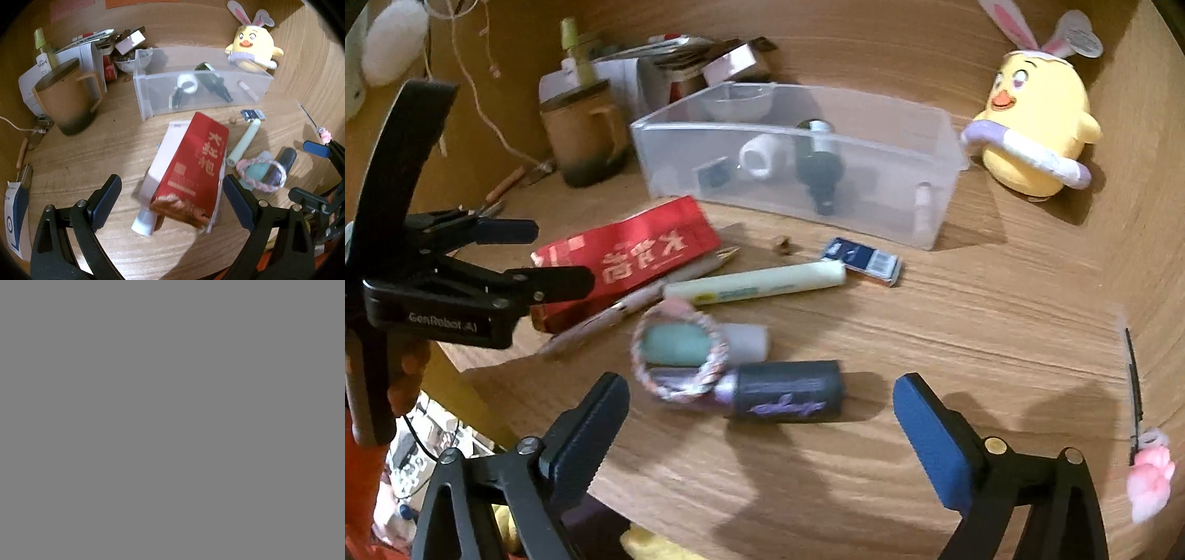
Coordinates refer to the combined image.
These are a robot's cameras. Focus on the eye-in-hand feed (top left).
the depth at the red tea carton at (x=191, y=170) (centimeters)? Estimated at 12.2 cm.
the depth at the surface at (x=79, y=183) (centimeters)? Estimated at 14.1 cm.
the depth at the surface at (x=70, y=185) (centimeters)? Estimated at 13.8 cm.
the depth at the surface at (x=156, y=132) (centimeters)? Estimated at 19.5 cm.
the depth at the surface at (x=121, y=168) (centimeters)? Estimated at 15.8 cm.
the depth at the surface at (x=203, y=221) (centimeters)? Estimated at 9.9 cm.
